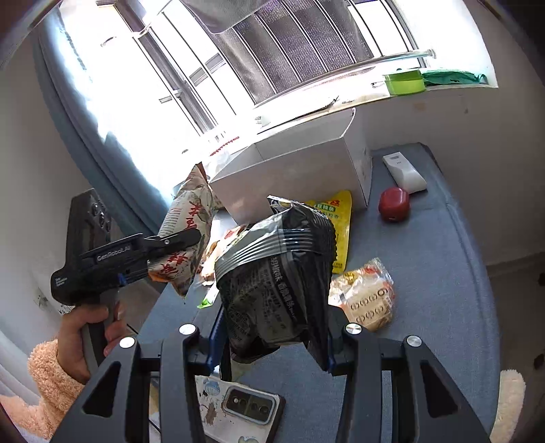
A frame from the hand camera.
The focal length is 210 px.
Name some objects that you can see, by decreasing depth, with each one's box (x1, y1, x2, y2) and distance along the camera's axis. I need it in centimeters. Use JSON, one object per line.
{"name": "yellow snack bag", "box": [306, 190, 352, 274], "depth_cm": 28.7}
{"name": "white cardboard box", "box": [209, 108, 372, 224], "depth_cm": 27.7}
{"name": "white plastic device", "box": [383, 152, 427, 194], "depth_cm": 26.4}
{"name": "dark red oval case", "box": [378, 187, 410, 222], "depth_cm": 24.3}
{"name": "packaged round biscuit", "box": [328, 258, 395, 331], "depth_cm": 18.3}

